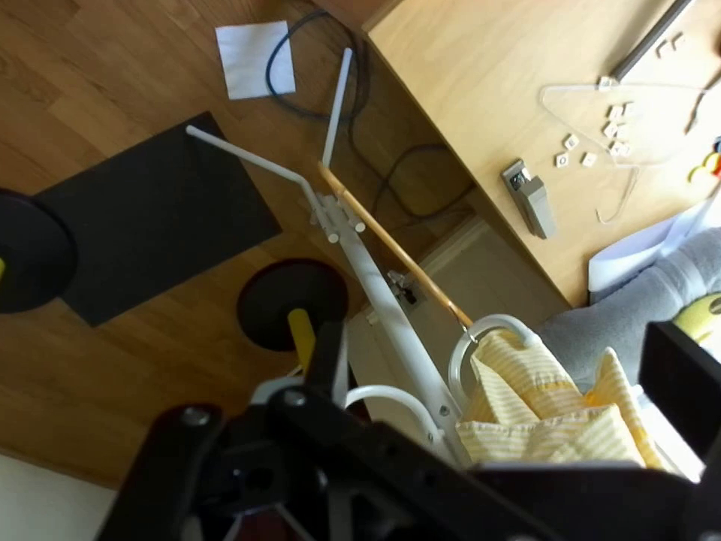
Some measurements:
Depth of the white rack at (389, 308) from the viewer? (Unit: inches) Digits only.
31.8
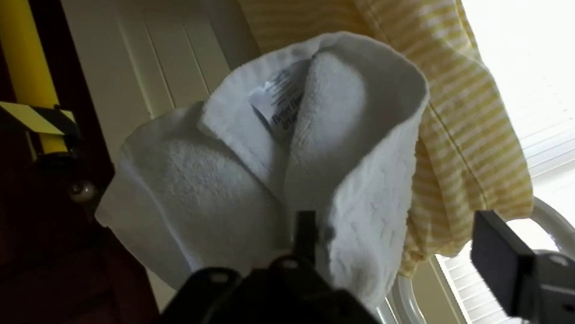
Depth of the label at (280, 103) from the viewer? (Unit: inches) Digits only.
9.7
